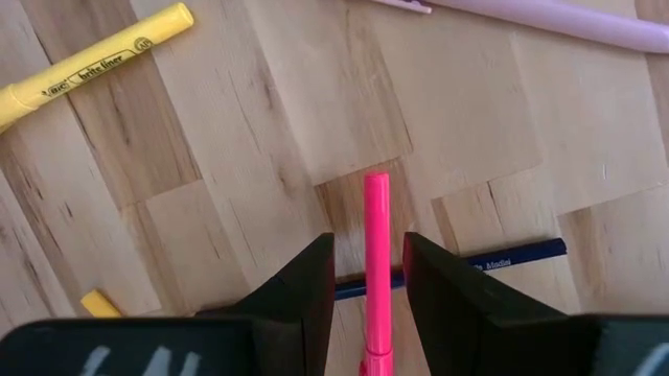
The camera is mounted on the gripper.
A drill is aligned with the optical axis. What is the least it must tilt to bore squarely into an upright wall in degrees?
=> 80°
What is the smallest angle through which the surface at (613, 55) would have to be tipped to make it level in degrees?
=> 0°
